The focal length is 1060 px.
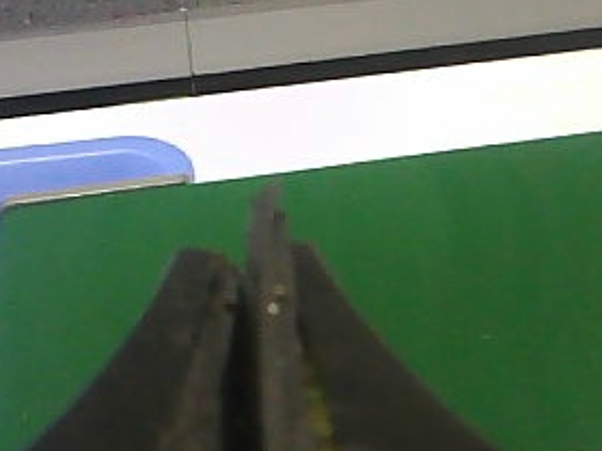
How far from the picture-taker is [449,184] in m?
0.416

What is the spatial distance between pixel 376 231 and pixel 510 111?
20.7cm

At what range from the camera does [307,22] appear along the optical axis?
1.956ft

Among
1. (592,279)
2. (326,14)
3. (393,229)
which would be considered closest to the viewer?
(592,279)

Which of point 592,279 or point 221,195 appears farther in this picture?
point 221,195

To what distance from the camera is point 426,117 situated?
0.575 meters

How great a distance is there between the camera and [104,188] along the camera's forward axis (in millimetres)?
426

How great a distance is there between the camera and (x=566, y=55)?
24.25 inches

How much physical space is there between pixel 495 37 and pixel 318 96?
11.2 centimetres

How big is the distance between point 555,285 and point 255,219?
0.261 m

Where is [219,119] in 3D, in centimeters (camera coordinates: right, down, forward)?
(-4.6, -5.8, 58.6)

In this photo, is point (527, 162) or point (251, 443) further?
point (527, 162)

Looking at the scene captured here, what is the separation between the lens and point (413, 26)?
608mm

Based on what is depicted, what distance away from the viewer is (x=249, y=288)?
112mm

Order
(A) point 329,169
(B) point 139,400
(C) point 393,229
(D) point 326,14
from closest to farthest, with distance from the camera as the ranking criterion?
(B) point 139,400
(C) point 393,229
(A) point 329,169
(D) point 326,14

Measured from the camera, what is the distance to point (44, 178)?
508 millimetres

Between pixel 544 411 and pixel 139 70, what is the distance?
0.346 metres

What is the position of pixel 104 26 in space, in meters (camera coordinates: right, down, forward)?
(-0.109, -0.110, 0.577)

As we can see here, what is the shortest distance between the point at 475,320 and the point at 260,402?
27.2 cm

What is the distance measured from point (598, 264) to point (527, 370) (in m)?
0.056

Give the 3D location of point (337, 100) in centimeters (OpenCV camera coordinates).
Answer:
(2.1, -7.0, 59.4)

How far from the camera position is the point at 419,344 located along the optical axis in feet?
1.163
